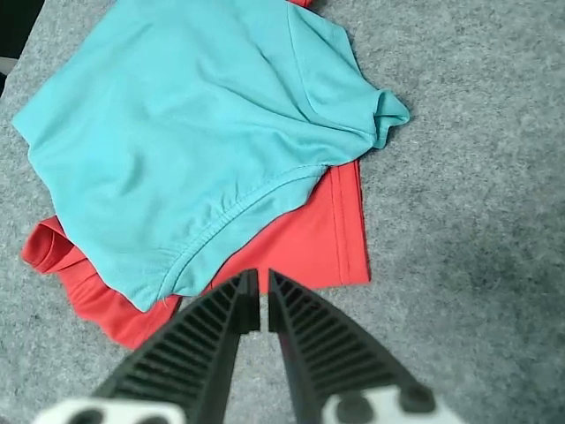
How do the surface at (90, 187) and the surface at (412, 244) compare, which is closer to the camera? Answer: The surface at (412, 244)
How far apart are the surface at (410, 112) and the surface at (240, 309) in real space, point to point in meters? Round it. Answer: 0.20 m
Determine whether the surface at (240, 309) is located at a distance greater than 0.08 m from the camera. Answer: Yes
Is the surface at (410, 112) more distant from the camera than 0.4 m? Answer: No
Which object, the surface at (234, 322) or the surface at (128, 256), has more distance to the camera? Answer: The surface at (128, 256)
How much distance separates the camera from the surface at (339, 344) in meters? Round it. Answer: 0.09 m
